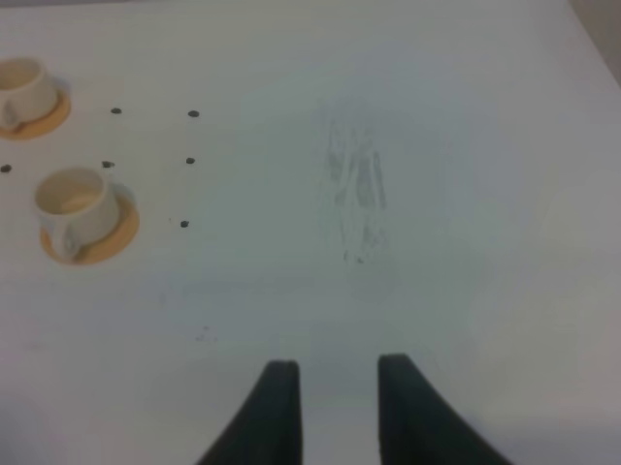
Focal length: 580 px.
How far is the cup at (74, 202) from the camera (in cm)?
45.5
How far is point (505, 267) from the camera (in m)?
0.428
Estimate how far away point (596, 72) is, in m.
0.570
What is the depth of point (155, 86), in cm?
57.8
